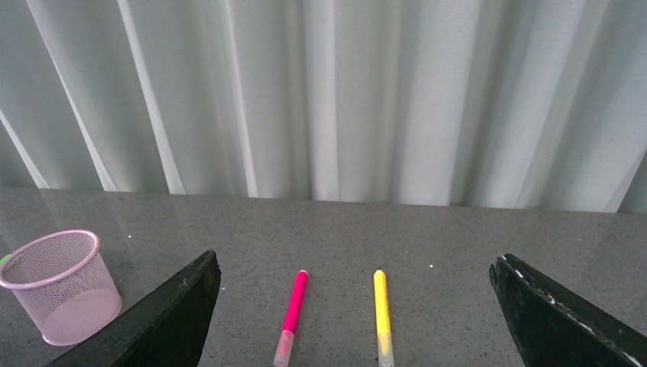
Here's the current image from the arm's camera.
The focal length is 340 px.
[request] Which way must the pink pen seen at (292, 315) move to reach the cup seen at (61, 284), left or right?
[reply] left
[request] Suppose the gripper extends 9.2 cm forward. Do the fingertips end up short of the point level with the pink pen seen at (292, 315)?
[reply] yes
